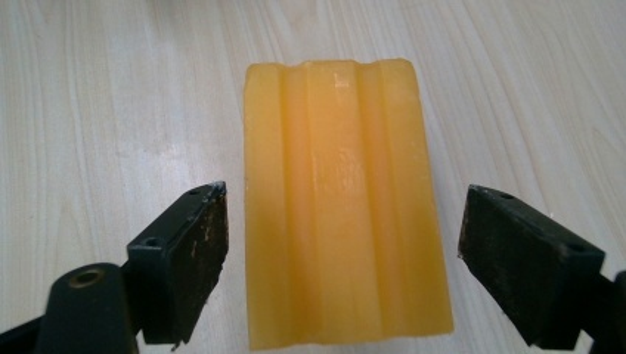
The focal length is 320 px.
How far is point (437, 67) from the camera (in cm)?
22.6
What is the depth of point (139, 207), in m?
0.202
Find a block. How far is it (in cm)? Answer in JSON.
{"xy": [343, 199], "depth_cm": 11.8}
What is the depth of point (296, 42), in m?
0.229
